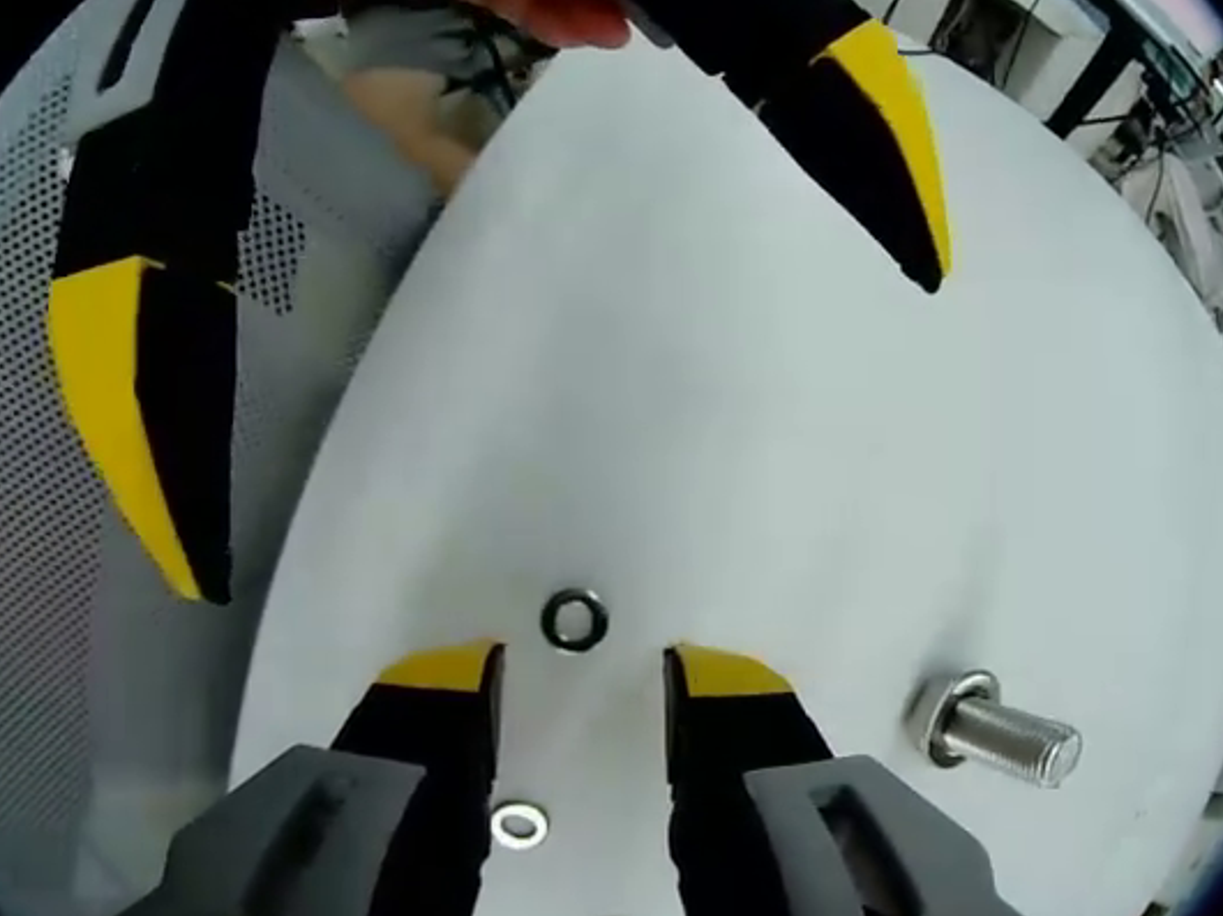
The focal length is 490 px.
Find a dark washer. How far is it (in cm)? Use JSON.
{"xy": [571, 619], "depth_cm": 13.8}
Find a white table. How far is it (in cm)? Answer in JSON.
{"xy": [732, 402], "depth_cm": 14.9}
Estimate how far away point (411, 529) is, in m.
0.148
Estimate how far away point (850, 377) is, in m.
0.147
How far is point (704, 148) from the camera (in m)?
0.173
